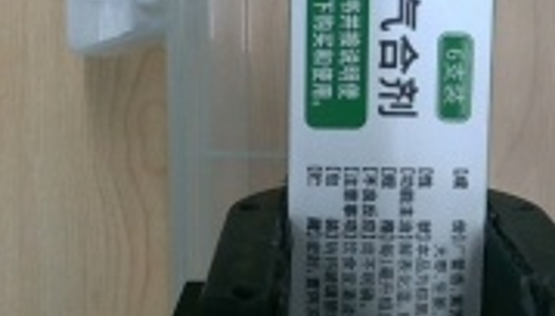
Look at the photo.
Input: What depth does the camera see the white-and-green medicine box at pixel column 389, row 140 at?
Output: 9.4 cm.
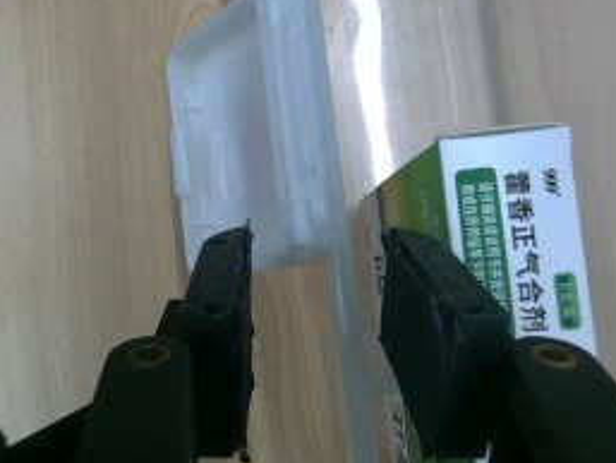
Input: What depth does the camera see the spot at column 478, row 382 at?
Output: 7.4 cm.
